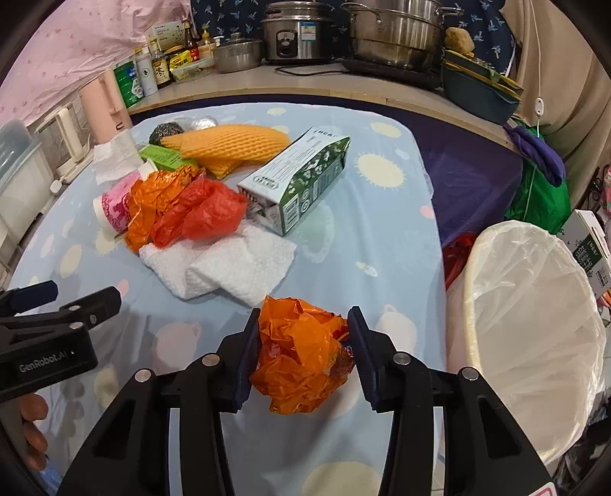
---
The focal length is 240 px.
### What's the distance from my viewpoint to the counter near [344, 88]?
It's 39.5cm away.

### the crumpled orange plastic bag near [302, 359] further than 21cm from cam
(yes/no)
No.

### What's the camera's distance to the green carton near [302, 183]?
18.5cm.

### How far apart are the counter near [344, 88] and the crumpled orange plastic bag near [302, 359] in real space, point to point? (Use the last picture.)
Looks like 50.2cm.

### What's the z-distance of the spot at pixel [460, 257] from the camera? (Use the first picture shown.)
73.8cm from the camera.

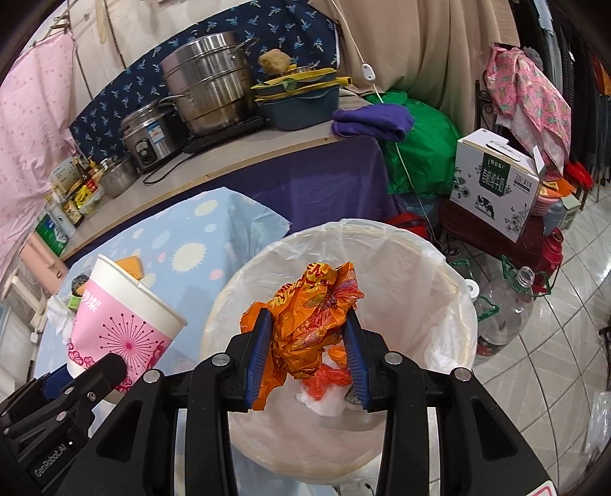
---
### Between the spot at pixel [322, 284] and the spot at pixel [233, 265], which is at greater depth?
It's the spot at pixel [233, 265].

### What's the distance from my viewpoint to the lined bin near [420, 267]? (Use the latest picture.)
Looks like 21.8cm.

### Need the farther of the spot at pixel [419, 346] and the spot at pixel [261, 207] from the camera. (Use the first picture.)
The spot at pixel [261, 207] is farther.

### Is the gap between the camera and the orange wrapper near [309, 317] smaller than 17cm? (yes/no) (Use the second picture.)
Yes.

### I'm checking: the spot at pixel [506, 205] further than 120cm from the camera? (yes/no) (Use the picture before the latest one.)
No.

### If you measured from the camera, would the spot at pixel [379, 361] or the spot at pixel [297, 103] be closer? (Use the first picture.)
The spot at pixel [379, 361] sits closer.

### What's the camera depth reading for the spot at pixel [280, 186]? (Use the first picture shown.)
About 17.7cm.

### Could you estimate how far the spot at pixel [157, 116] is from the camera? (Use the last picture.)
Looks like 62.5cm.

